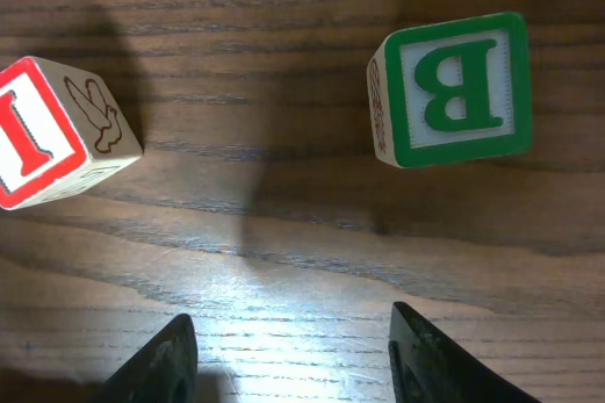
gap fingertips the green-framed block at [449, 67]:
7.6 centimeters
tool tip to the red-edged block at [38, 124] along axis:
2.1 centimeters
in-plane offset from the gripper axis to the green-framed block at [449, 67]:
3.7 centimeters to the right, then 6.4 centimeters up
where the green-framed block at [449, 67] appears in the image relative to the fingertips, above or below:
above
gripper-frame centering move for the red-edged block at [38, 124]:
6.0 centimeters to the left, then 5.1 centimeters up
